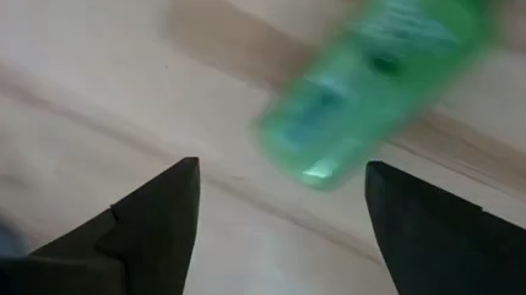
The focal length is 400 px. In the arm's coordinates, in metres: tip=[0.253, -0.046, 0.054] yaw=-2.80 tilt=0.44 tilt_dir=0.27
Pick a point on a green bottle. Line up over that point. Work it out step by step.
Green bottle: pixel (390, 43)
Spot straight below the gripper: (308, 146)
Error right in the picture ≈ 0.022 m
Error up in the picture ≈ 0.035 m
Picture right, in the arm's axes = (cos(yaw), sin(yaw)) = (cos(-2.80), sin(-2.80)) = (-0.942, -0.335)
Picture up, in the arm's axes = (-sin(yaw), cos(yaw)) = (0.335, -0.942)
Move = error right × picture right + error up × picture up = 0.022 × (-0.942, -0.335) + 0.035 × (0.335, -0.942) = (-0.009, -0.040) m
Goal = tip + move = (0.253, -0.046) + (-0.009, -0.040) = (0.244, -0.086) m
Length of the move = √((-0.009)² + (-0.040)²) = 0.041 m
Lined up to begin with (within 0.02 m)? 0.041 ≥ 0.02, so no
